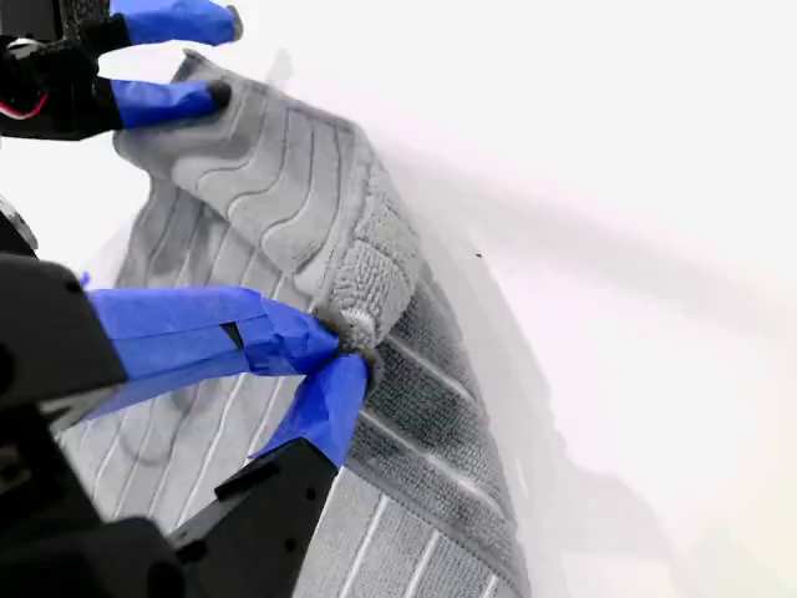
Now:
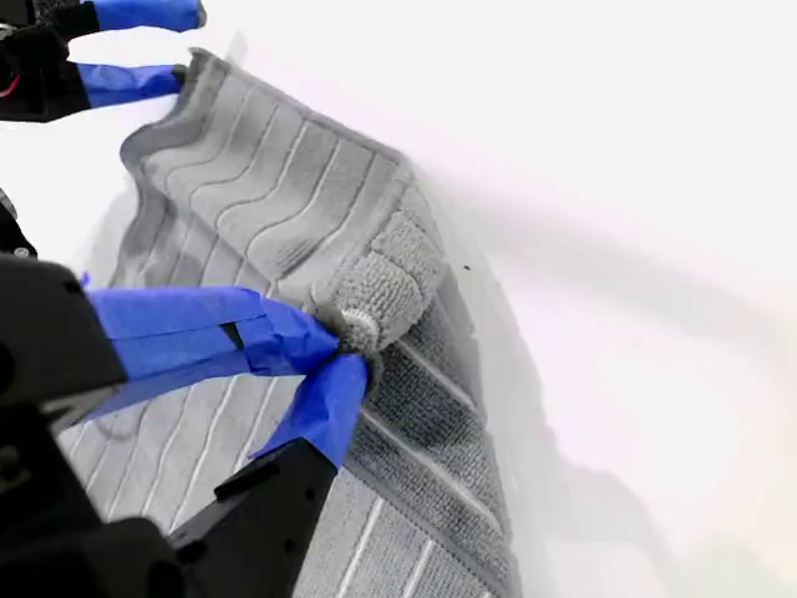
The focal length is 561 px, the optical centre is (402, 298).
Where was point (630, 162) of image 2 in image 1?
[634, 159]
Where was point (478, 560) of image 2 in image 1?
[482, 544]
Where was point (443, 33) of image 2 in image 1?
[451, 29]
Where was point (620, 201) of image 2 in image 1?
[623, 197]
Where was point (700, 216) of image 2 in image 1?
[701, 212]
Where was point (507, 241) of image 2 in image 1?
[512, 235]
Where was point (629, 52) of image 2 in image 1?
[634, 52]
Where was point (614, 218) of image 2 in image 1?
[617, 214]
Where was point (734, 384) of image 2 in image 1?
[730, 376]
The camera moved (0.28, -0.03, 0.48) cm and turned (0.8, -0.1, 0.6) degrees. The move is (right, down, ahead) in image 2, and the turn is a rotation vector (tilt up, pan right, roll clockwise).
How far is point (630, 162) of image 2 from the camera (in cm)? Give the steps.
In image 1: (634, 159)
Lens distortion: small
Corrected for the turn = (634, 159) rotated by (-0.8, 0.1, -0.6) degrees = (633, 165)
Shift in x = 633 - 630 = 3 px, too small to triangulate
Depth by eye ~ 16.7 cm
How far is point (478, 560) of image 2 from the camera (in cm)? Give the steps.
In image 1: (482, 544)
Lens distortion: small
Corrected for the turn = (482, 544) rotated by (-0.8, 0.1, -0.6) degrees = (486, 553)
Shift in x = 486 - 478 = 8 px, too small to triangulate
Depth by eye ~ 16.5 cm
